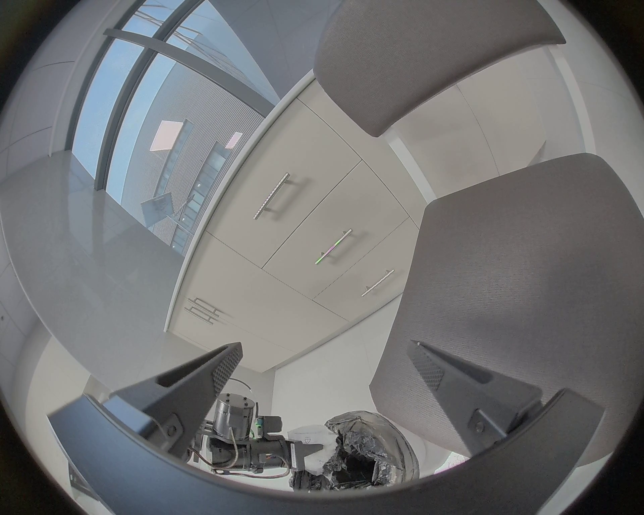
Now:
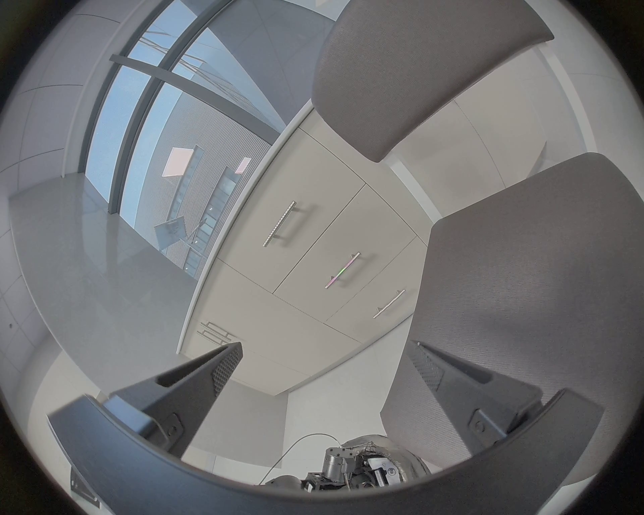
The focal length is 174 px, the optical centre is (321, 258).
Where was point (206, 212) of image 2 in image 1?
[194, 188]
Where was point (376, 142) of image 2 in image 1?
[377, 116]
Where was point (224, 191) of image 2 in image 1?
[213, 167]
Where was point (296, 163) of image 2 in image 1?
[292, 134]
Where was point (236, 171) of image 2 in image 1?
[227, 146]
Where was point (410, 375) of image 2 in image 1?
[400, 347]
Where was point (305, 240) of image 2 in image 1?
[297, 214]
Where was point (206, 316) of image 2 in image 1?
[193, 292]
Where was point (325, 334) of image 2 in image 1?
[313, 311]
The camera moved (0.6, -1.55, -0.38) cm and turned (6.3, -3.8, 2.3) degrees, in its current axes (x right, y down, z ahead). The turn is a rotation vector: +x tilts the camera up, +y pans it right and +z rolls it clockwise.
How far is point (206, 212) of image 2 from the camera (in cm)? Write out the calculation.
Match in image 1: (194, 188)
Lens distortion: too large to triangulate
Depth by eye ≈ 98.3 cm
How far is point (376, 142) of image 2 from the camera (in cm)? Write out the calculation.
Match in image 1: (377, 116)
Lens distortion: too large to triangulate
Depth by eye ≈ 24.8 cm
